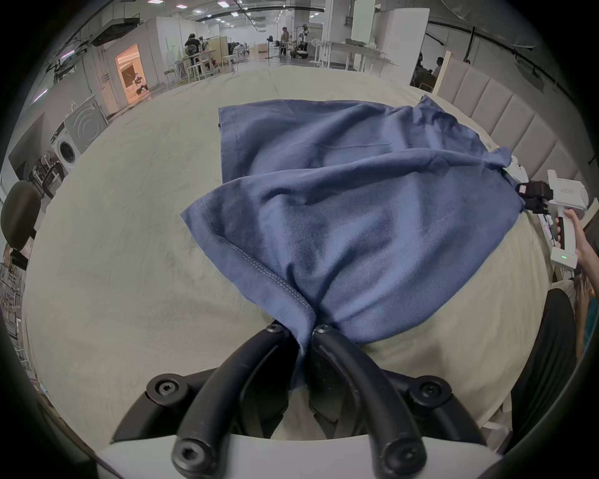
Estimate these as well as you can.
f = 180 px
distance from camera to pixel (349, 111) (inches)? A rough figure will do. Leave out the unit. 8
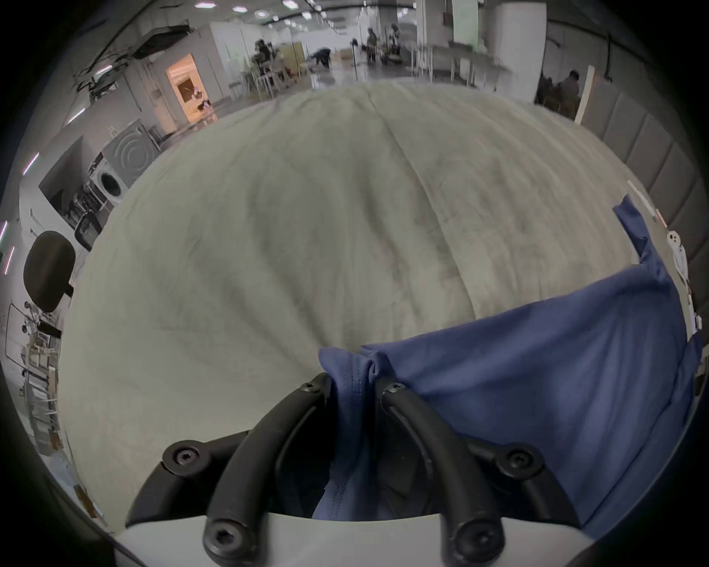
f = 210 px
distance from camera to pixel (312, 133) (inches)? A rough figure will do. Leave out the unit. 9
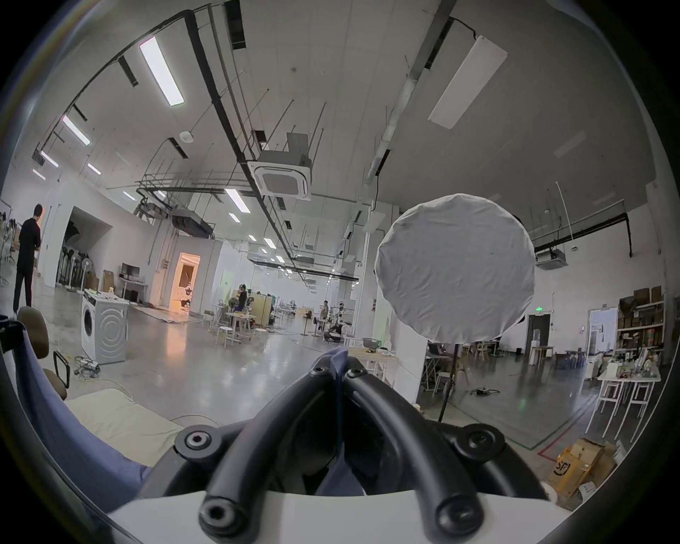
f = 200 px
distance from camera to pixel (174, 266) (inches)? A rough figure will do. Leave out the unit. 229
